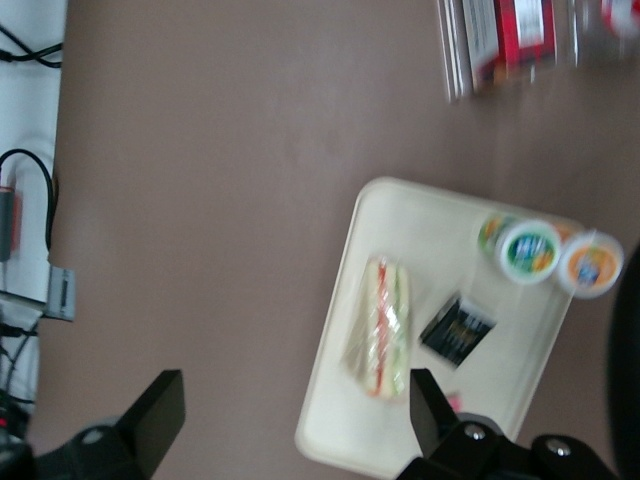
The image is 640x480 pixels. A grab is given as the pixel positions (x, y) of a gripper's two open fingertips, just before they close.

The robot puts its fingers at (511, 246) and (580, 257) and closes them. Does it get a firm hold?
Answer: No

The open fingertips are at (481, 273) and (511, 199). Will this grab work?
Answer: No

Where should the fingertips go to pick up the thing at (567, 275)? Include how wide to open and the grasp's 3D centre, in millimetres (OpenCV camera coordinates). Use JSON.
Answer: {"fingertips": [[536, 283], [556, 218]], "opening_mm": 67, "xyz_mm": [220, 11, 380]}

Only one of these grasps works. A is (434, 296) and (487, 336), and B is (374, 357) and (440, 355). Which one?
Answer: A

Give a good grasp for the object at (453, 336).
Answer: [[425, 304], [477, 350]]

